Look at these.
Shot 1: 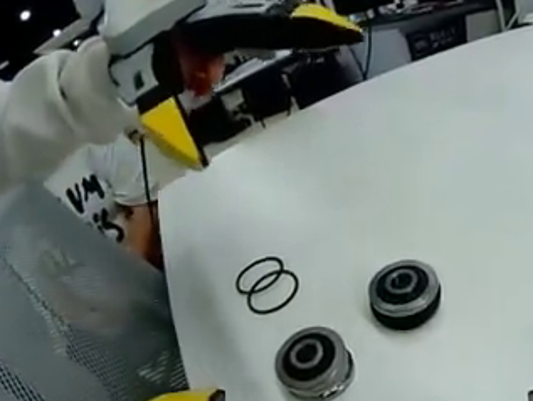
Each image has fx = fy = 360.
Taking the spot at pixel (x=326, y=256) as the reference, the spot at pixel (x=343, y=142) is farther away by 18.4 centimeters.
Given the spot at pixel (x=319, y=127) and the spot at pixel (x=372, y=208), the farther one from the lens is the spot at pixel (x=319, y=127).
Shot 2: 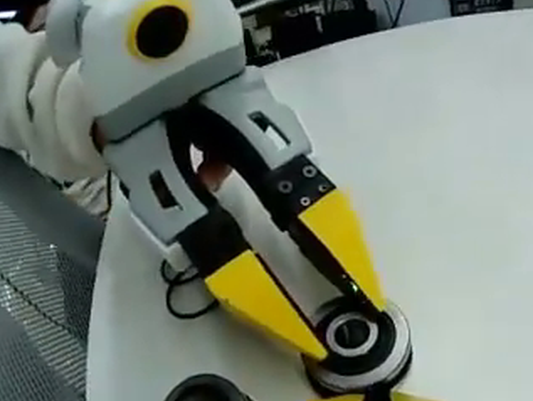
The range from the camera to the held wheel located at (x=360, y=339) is 11.6 centimeters.
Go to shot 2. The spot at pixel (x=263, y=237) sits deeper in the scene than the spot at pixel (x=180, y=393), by 8.9 centimeters.
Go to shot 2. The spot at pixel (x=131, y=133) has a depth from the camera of 14.7 centimeters.
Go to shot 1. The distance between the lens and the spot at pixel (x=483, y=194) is 24.9 centimeters.
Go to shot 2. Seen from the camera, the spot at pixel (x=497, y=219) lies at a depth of 15.7 centimeters.
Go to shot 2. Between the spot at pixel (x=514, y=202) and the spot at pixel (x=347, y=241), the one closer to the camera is the spot at pixel (x=347, y=241).
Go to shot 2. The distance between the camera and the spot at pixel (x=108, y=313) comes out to 21.2 centimeters.
